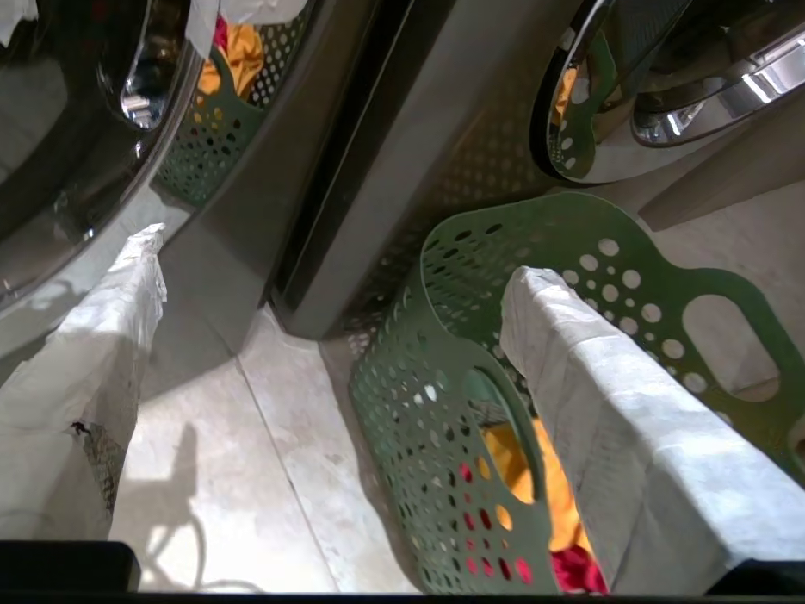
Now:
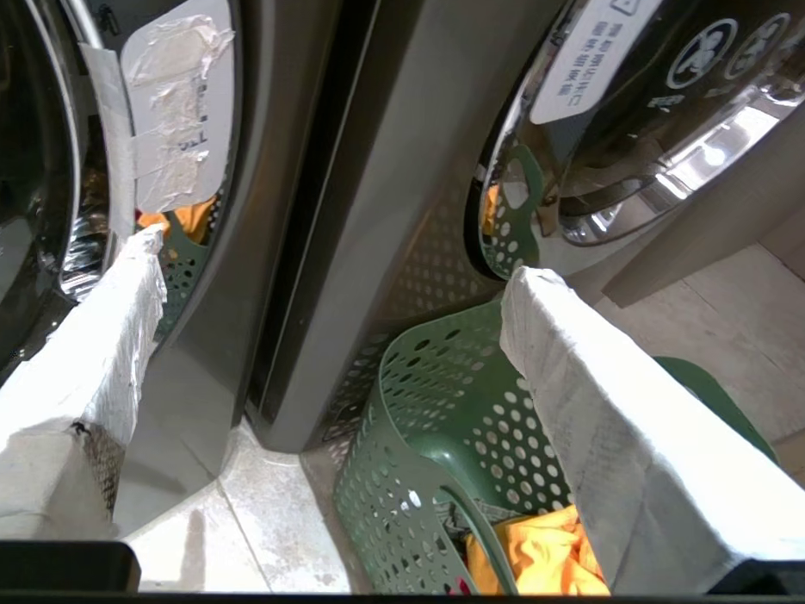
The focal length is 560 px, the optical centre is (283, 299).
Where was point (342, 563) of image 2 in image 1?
[352, 446]
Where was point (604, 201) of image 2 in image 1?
[682, 100]
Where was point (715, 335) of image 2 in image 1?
[745, 269]
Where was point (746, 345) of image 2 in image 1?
[774, 282]
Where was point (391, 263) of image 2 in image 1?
[451, 138]
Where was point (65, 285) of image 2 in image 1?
[125, 107]
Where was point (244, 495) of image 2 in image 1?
[262, 375]
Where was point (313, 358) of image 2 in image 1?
[352, 239]
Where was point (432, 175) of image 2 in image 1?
[517, 35]
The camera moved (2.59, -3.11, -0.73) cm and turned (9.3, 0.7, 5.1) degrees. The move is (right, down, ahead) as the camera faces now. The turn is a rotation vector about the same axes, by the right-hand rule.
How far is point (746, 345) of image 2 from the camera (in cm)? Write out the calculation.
Match in image 1: (774, 282)
Lens distortion: too large to triangulate
Depth by eye ≈ 101.0 cm
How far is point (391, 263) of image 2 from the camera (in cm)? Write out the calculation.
Match in image 1: (451, 138)
Lens distortion: small
Without the rotation = (451, 138) rotated by (-9.3, -0.7, -5.1) degrees = (428, 220)
Disparity in y = 220 - 263 = -43 px
Pixels from centre = 220 - 299 = -79 px
Depth = (focal length · move down - pixels from centre · move ahead) / disparity = (560 · (-3.11) - (-79) · (-0.73)) / (-43) = (-1741.6 - 57.67) / (-43) = -1799.27 / (-43) = 41.8 cm
